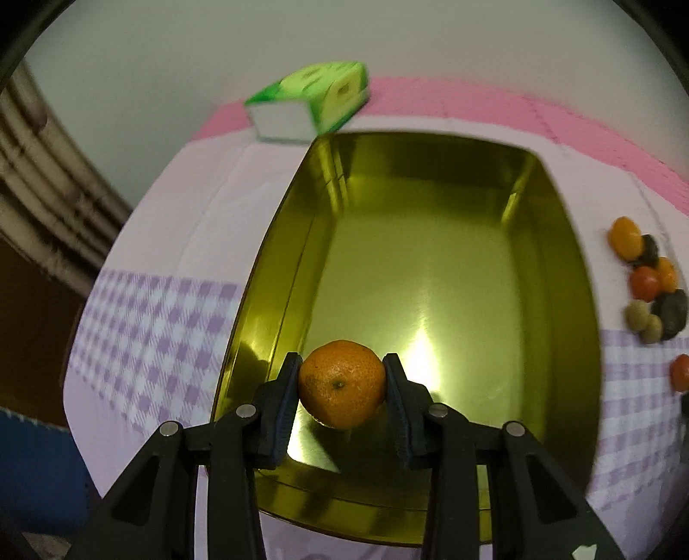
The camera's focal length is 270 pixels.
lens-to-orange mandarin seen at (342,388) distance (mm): 99
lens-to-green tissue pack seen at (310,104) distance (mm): 211
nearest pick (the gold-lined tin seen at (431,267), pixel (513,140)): gold-lined tin seen at (431,267)
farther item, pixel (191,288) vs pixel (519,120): pixel (519,120)
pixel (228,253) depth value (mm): 203
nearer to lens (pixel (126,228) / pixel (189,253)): pixel (189,253)
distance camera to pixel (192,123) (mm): 453
